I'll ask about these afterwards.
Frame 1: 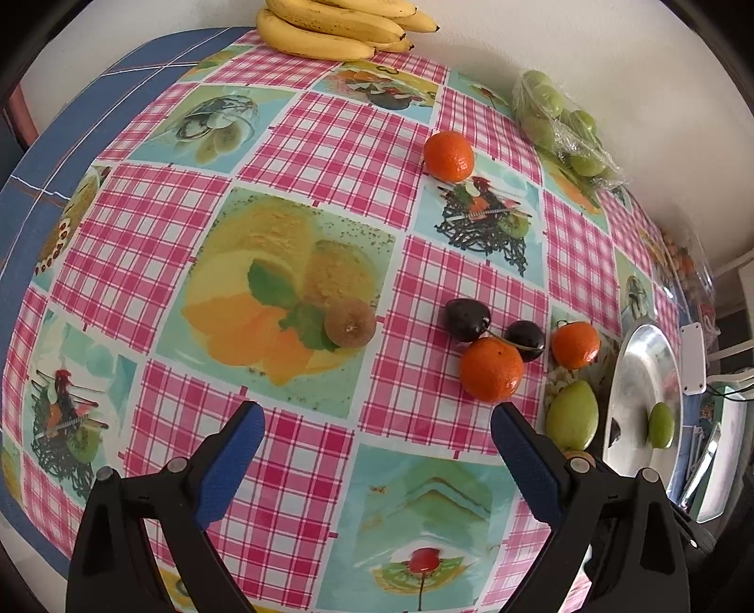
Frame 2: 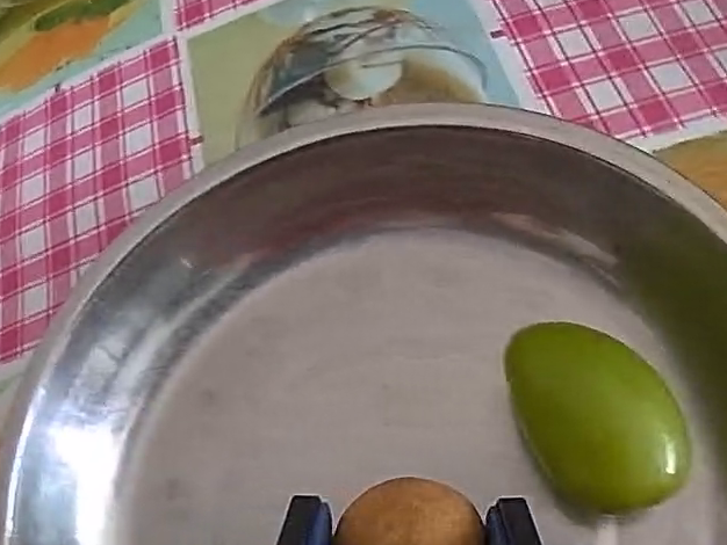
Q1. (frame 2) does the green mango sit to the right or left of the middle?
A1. right

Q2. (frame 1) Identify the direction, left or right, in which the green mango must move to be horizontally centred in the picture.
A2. left

